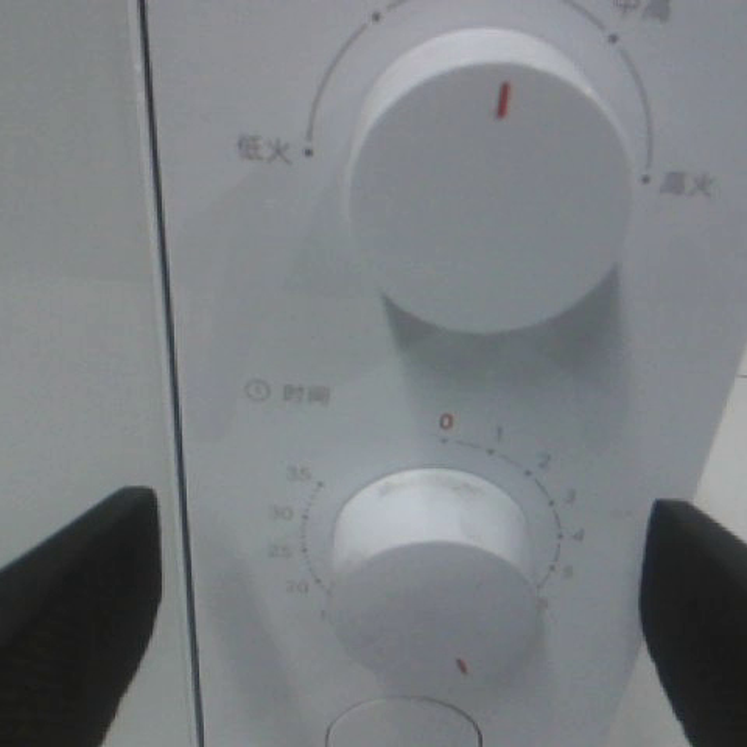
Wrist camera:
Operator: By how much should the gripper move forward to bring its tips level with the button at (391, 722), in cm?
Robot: 2.8 cm or so.
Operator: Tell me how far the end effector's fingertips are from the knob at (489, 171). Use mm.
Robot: Roughly 59 mm.
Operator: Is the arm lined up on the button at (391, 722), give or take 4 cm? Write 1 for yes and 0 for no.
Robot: 0
